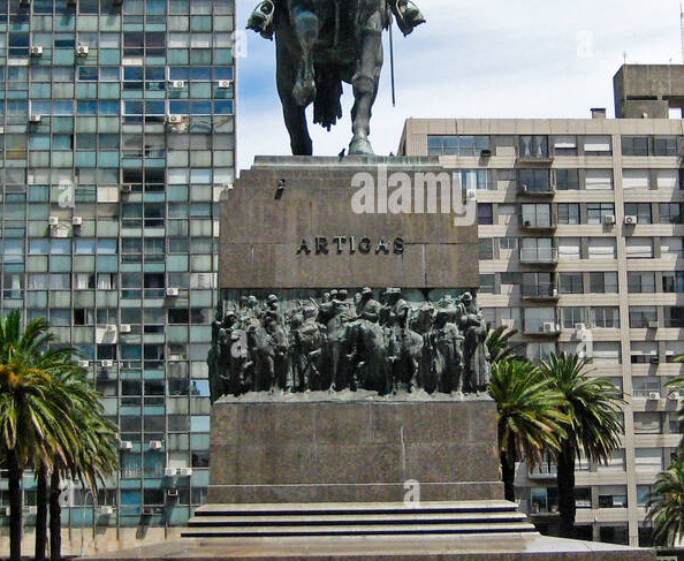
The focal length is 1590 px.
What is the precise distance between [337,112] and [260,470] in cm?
663

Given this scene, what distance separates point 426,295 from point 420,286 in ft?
0.51

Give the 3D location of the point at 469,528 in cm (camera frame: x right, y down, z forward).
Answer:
(166, 323, 2076)

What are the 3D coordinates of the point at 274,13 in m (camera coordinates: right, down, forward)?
(-1.04, -4.13, 24.56)

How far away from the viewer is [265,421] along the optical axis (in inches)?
845

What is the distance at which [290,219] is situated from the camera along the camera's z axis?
74.5ft

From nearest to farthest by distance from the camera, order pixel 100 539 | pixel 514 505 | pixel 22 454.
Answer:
pixel 514 505 → pixel 22 454 → pixel 100 539

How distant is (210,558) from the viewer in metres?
19.0

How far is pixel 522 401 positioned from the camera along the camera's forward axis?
5047 centimetres

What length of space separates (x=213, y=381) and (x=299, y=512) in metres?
2.49

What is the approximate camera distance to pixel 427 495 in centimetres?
2123

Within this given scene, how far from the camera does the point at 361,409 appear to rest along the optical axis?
70.6 feet

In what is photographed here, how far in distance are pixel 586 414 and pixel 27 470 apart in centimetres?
1947

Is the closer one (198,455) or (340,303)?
(340,303)

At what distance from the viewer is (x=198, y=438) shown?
80198 mm

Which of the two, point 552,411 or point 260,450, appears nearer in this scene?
point 260,450

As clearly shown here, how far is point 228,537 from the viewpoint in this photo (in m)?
20.7

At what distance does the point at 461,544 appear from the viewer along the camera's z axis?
2018 centimetres

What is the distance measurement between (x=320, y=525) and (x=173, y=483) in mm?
59448

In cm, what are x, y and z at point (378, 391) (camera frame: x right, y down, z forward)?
(50, 151, 2169)

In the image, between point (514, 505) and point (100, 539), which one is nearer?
point (514, 505)

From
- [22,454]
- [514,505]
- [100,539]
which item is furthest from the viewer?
[100,539]

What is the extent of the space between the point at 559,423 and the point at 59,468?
16.6 meters
